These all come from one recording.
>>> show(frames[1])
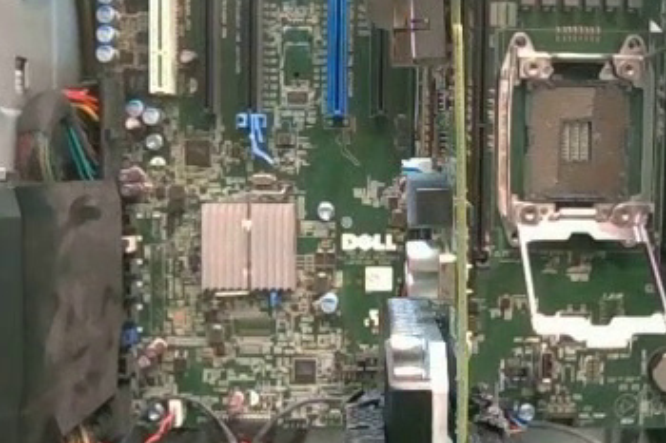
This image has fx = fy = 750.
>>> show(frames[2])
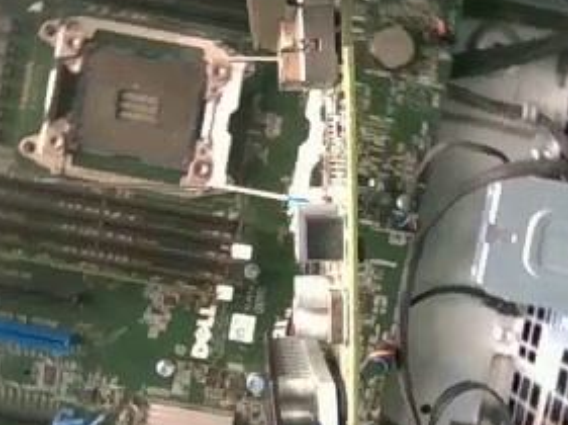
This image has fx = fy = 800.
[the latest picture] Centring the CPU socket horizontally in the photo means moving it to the right.
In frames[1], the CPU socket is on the right.
